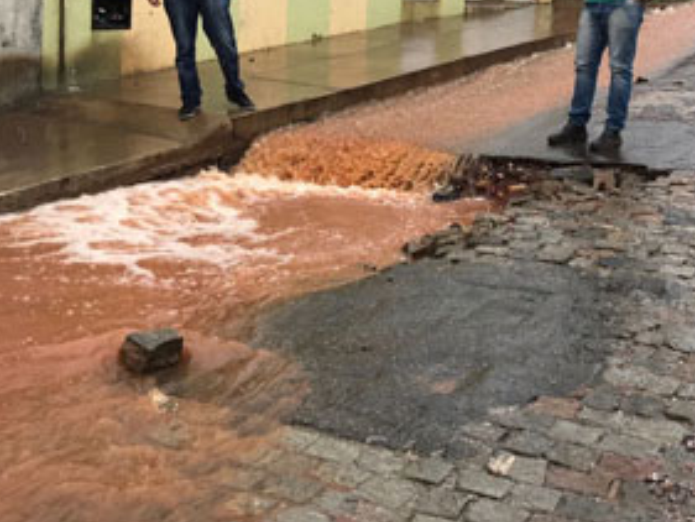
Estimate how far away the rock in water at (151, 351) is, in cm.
392.1
